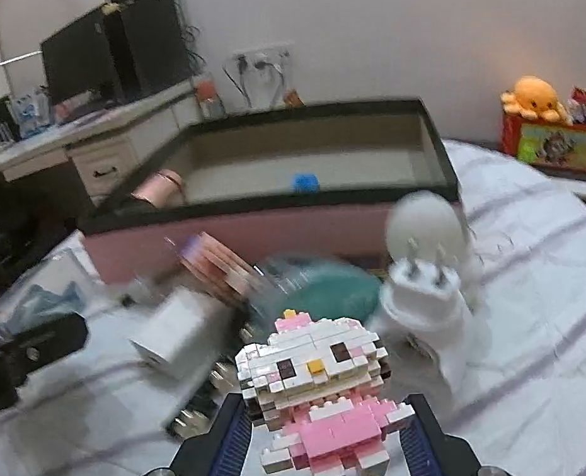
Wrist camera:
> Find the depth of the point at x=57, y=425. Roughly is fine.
7 inches
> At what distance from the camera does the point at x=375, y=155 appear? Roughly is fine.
16 inches
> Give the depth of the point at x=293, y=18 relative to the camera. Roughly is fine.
50 inches
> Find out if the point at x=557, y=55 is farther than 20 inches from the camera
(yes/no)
yes
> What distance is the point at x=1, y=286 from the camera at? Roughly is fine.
63 inches
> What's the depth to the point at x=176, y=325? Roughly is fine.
8 inches
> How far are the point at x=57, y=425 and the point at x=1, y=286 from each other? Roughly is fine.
78 inches
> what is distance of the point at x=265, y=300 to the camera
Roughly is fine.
7 inches
